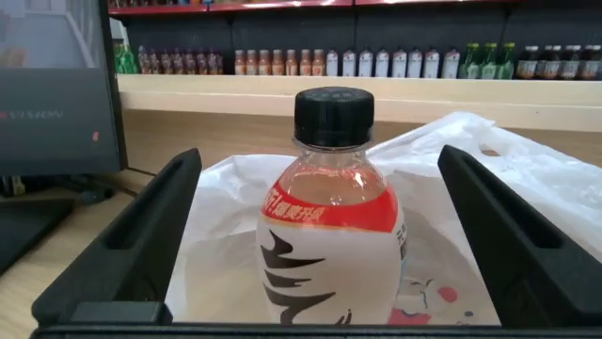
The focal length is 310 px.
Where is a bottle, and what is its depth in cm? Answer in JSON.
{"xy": [331, 254], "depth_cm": 11.0}
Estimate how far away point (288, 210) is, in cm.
11.6
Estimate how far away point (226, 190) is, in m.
0.204
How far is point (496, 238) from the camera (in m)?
0.088
